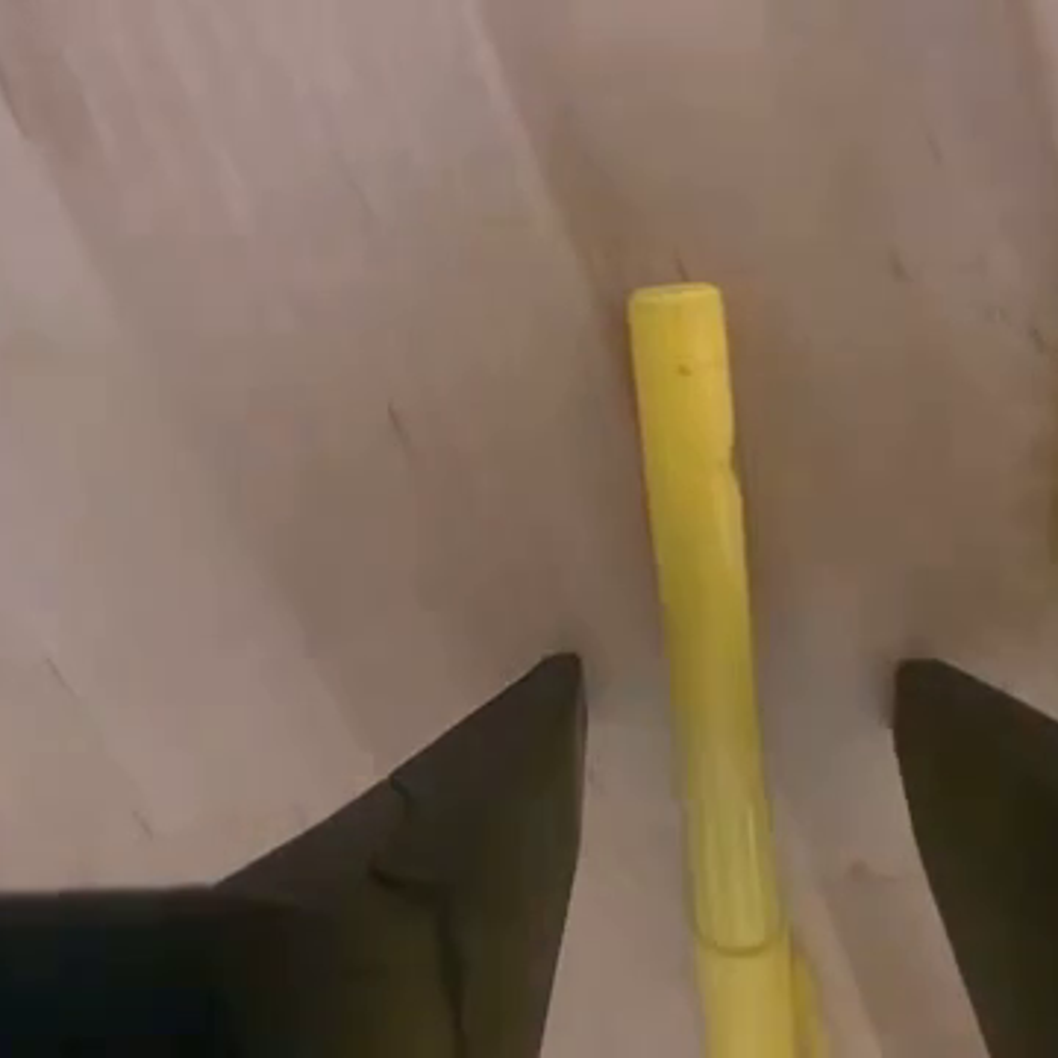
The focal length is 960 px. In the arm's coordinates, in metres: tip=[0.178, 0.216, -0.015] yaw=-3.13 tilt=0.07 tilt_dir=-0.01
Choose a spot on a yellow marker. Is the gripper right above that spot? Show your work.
Yellow marker: pixel (703, 706)
Spot straight below the gripper: (753, 696)
Error right in the picture ≈ -0.006 m
Error up in the picture ≈ 0.001 m
Picture right, in the arm's axes = (cos(yaw), sin(yaw)) = (cos(-3.13), sin(-3.13)) = (-1.000, -0.012)
Picture up, in the arm's axes = (-sin(yaw), cos(yaw)) = (0.012, -1.000)
Move = error right × picture right + error up × picture up = -0.006 × (-1.000, -0.012) + 0.001 × (0.012, -1.000) = (0.006, -0.001) m
Target = tip + move = (0.178, 0.216) + (0.006, -0.001) = (0.184, 0.215) m
Distance to move = √(0.006² + (-0.001)²) = 0.006 m
Lined up (within 0.02 m)? 0.006 < 0.02, so yes
